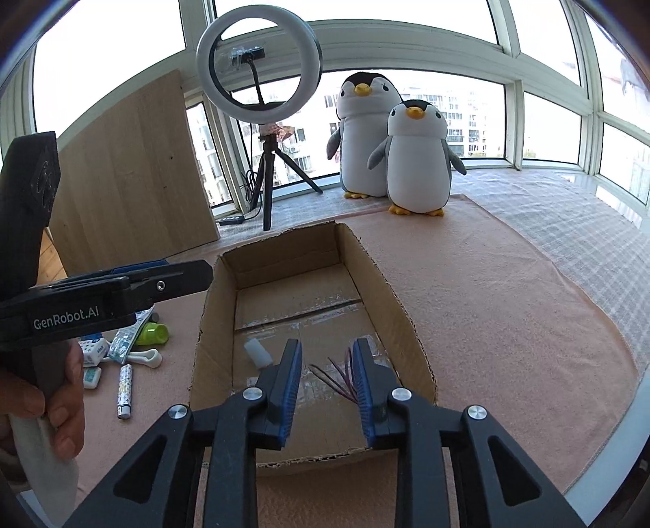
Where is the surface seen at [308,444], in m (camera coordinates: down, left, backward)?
(0.135, 0.015, -0.173)

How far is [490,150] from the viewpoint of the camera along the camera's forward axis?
0.650 m

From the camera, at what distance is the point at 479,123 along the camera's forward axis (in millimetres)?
586

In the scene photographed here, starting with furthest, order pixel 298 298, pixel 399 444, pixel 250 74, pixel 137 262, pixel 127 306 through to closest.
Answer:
1. pixel 137 262
2. pixel 250 74
3. pixel 298 298
4. pixel 127 306
5. pixel 399 444

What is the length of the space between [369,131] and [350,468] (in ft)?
1.763

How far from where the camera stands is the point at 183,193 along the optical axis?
1.452ft

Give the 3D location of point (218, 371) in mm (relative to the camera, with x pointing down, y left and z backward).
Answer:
(87, 103, -211)

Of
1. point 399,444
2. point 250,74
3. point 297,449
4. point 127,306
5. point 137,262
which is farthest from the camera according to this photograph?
point 137,262

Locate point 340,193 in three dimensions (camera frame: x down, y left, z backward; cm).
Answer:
(-20.9, -3.3, -57.8)

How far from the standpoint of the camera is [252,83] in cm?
42.4

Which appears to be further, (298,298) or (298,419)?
(298,298)

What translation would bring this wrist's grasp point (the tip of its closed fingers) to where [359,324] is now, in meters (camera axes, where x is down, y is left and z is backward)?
(0.011, -0.033, -0.133)

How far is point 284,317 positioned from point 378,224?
0.798 feet

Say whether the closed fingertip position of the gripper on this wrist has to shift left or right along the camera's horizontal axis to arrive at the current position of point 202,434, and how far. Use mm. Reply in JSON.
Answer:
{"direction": "left", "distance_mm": 40}

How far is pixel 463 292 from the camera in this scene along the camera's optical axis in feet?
0.900

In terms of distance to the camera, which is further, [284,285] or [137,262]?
[137,262]

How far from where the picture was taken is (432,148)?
1.153ft

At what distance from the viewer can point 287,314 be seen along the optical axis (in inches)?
11.44

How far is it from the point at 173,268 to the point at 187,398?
0.175 m

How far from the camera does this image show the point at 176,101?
1.143ft

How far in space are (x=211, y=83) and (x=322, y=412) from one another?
0.574 m

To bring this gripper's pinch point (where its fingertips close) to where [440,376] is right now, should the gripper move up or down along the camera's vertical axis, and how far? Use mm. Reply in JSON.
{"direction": "down", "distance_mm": 52}

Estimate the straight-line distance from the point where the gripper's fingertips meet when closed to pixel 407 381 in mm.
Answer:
98

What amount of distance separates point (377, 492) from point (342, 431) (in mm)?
61

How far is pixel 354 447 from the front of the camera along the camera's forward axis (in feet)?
0.540

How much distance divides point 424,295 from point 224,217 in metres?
0.526

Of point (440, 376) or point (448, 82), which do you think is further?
point (448, 82)
